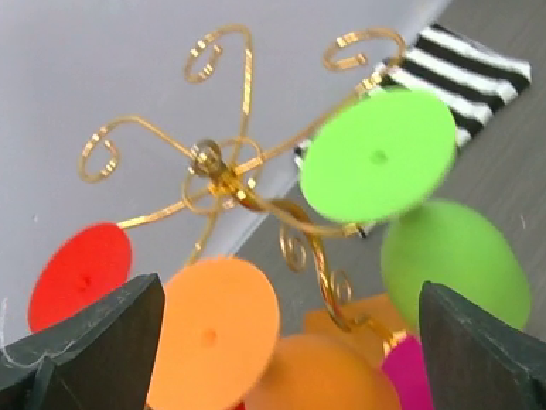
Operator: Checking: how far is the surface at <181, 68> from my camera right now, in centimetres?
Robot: 65.9
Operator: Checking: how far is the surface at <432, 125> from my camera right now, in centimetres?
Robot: 24.2
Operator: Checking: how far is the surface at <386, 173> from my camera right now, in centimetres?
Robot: 24.2
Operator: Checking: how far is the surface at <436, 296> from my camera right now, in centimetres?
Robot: 13.0
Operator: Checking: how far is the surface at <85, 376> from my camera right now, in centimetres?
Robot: 9.6
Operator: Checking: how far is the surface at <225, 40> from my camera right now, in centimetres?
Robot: 67.5
